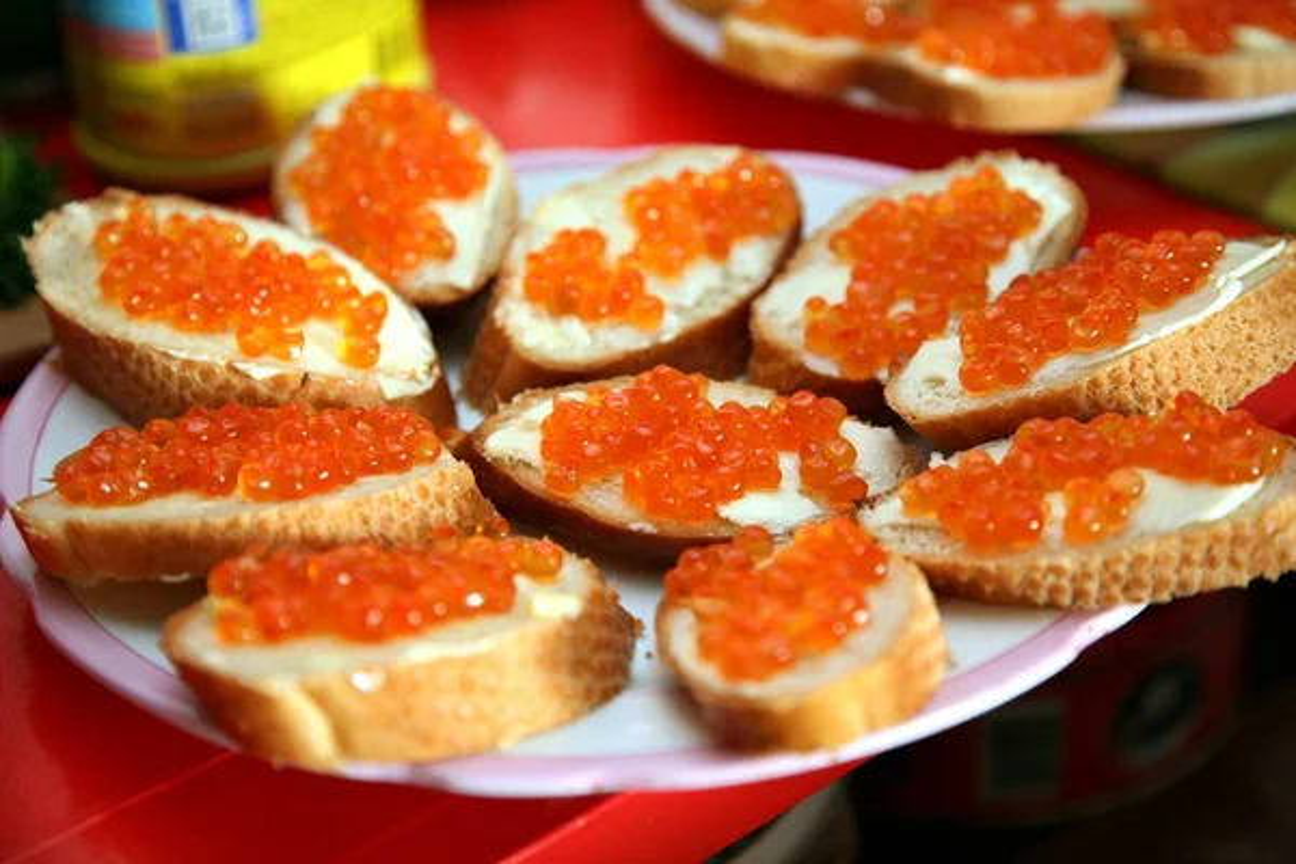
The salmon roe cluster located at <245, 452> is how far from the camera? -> The depth is 18.9 inches.
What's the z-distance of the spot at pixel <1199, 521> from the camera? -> The depth is 17.8 inches.
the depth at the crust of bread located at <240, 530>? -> That's 18.2 inches.
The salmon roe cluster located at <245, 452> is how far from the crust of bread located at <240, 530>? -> It comes to 0.9 inches.
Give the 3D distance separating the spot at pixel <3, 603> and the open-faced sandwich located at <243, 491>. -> Around 3.0 inches, point to point.
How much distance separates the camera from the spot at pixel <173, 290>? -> Looks like 21.3 inches.
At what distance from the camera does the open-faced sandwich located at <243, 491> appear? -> 18.5 inches, roughly.
